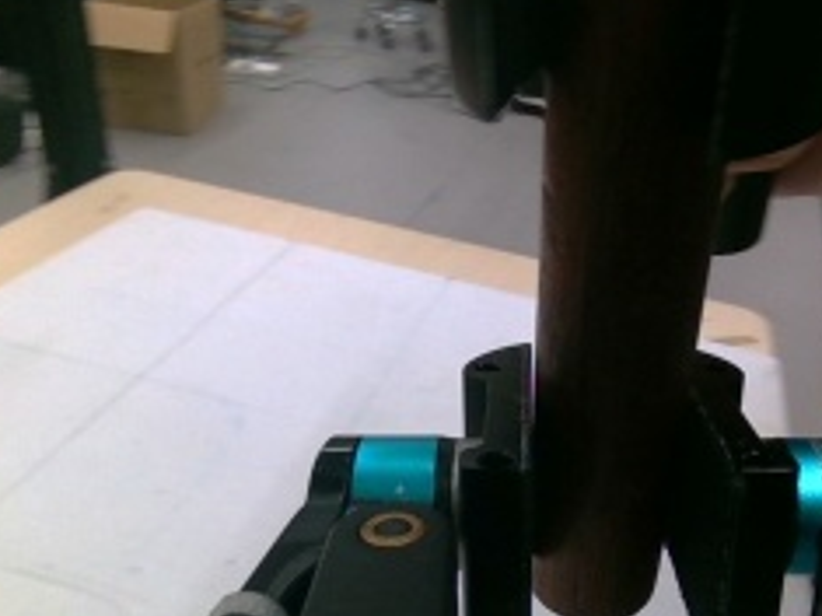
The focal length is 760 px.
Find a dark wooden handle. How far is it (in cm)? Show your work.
Location: (631, 187)
Opposite edges: (542, 282), (699, 291)
Apparent span = sqrt((699 - 542)**2 + (291 - 282)**2) = 157 px
Physical span ~ 1.7 cm
Distance from the camera = focal length * physical span / apparent span = 760 * 1.7 / 157 = 8.2 cm
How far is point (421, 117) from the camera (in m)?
2.967
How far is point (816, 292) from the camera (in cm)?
222.0
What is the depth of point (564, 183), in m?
0.078
